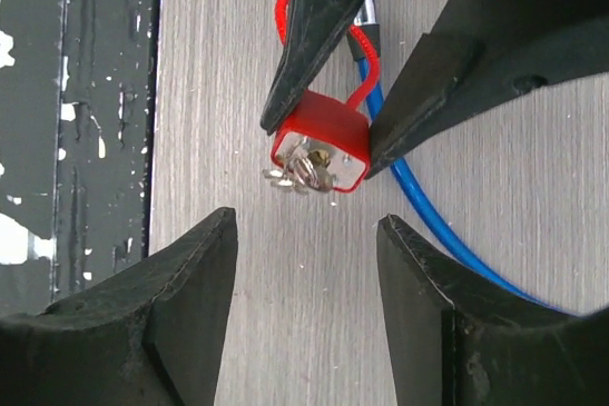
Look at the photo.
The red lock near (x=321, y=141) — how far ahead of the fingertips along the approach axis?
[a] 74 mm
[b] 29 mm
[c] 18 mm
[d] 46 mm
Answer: [b] 29 mm
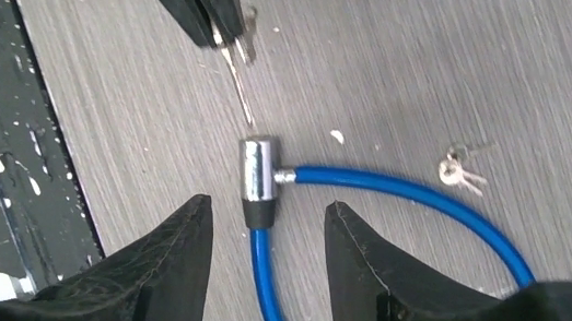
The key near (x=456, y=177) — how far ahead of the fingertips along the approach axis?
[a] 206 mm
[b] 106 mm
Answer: [b] 106 mm
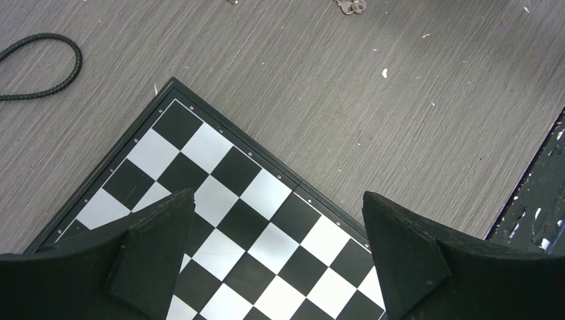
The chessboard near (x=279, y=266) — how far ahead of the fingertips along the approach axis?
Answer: 17 mm
